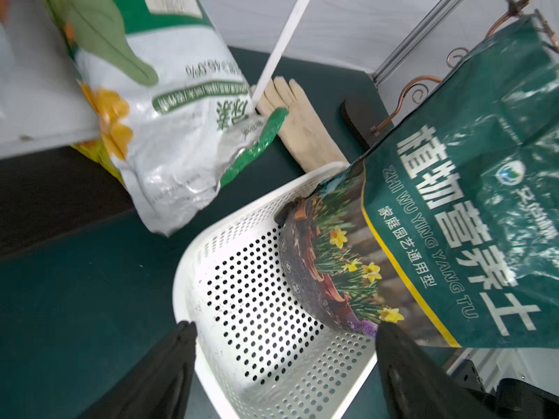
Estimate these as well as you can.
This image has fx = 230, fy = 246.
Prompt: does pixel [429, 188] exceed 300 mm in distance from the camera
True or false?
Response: false

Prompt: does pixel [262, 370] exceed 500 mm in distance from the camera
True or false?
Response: false

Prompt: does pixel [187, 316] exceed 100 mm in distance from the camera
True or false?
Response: true

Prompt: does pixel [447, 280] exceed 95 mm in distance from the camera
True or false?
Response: true

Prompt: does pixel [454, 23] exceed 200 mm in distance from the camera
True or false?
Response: true

